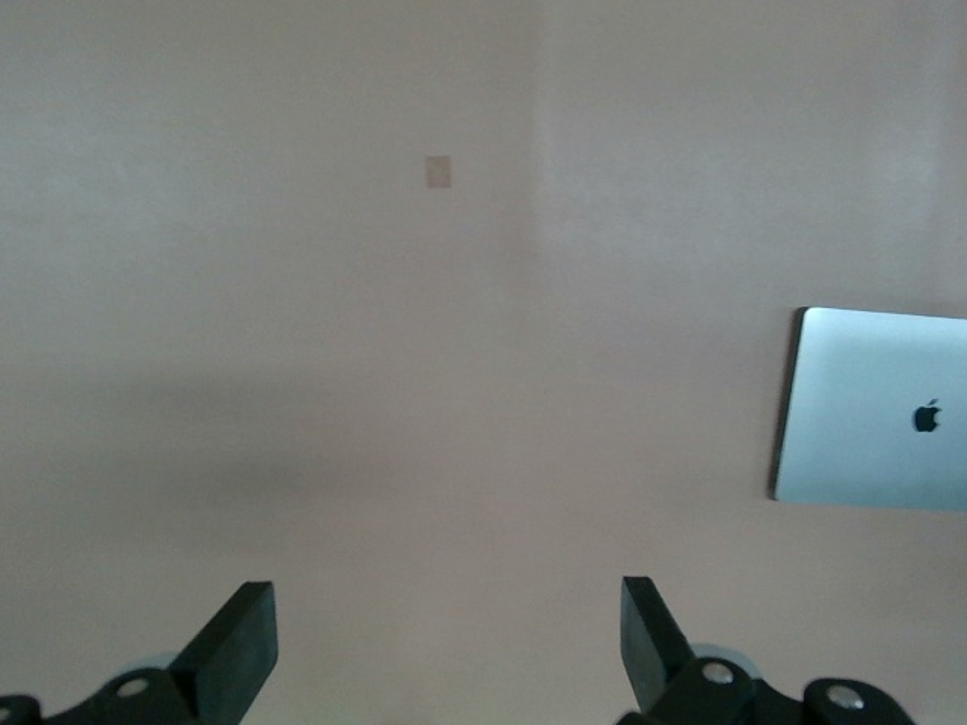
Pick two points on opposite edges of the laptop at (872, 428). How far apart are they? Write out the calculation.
Physical size ≈ 20.9 cm
Edge pixels: (869, 504), (877, 313)
Apparent size = sqrt((877 - 869)^2 + (504 - 313)^2) = 191 px
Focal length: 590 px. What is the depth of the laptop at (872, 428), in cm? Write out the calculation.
Distance from the camera = focal length * physical size / apparent size = 590 * 20.9 / 191 = 64.6 cm
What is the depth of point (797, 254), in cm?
59.2
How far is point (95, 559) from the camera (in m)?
0.590
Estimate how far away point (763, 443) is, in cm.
62.0
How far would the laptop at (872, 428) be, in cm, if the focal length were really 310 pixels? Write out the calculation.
Distance from the camera = focal length * physical size / apparent size = 310 * 20.9 / 191 = 33.9 cm
